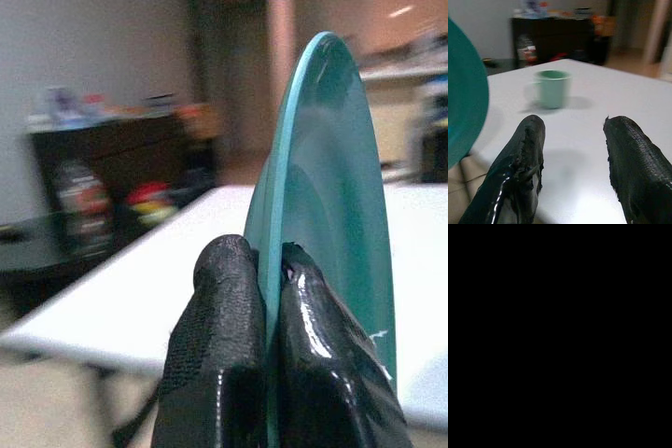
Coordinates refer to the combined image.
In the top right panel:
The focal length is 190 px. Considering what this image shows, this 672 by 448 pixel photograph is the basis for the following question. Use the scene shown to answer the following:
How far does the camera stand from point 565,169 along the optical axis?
0.298 meters

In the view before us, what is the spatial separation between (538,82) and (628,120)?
0.394 metres

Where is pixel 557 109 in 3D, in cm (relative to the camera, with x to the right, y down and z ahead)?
(-0.6, -0.8, 48.1)

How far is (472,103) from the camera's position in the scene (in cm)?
24.6

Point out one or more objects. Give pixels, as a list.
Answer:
- cup [551,86]

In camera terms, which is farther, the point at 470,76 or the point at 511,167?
the point at 470,76

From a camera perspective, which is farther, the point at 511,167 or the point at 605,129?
the point at 605,129

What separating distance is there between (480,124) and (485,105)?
2.6cm

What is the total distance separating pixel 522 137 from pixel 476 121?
203 mm

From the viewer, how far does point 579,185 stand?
27.3cm

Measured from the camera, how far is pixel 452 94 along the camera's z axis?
9.32 inches

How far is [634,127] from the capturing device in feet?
0.245

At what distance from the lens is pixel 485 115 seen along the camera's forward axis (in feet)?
0.821

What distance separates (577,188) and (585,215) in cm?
4.2

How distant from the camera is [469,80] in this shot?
0.236m

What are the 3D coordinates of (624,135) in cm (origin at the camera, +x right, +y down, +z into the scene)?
(2.6, 0.9, 7.5)

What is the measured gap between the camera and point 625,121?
0.266ft

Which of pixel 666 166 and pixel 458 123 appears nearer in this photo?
pixel 666 166
